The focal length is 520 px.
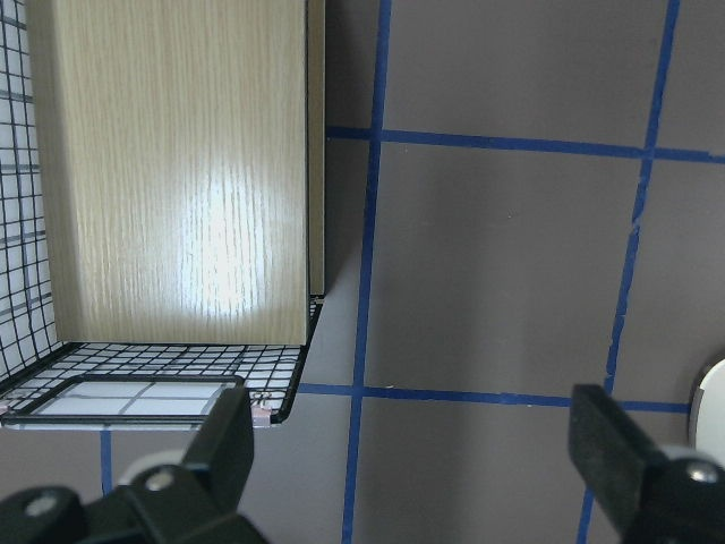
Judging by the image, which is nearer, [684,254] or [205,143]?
[205,143]

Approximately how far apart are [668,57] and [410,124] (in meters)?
0.234

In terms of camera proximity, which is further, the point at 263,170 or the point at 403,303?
the point at 403,303

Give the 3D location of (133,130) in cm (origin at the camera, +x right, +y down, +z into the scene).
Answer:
(-17.0, -10.2, 38.1)

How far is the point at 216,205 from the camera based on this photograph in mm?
392

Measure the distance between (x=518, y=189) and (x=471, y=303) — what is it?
11.0 centimetres

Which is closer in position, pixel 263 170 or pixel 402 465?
pixel 263 170

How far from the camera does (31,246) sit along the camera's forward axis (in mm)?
403

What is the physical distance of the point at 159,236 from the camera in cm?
39.0

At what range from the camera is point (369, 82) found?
455mm

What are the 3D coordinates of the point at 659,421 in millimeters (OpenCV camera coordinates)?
(278, 143, 497)

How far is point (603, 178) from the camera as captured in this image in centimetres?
47.0

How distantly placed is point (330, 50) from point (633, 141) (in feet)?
0.917

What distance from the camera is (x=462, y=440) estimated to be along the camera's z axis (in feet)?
1.629

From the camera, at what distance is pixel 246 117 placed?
38.9 cm

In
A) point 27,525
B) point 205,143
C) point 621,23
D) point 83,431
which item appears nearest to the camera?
point 27,525

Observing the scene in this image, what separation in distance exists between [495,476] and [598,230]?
0.251 meters

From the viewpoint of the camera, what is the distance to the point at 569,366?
48.9 centimetres

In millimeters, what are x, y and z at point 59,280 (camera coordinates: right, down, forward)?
(-234, 7, 397)

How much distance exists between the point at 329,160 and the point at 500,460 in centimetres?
32.4

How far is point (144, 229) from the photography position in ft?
1.277

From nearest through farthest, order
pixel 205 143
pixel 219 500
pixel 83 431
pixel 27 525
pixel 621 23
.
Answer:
pixel 27 525, pixel 219 500, pixel 205 143, pixel 621 23, pixel 83 431

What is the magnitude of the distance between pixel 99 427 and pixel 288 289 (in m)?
0.164
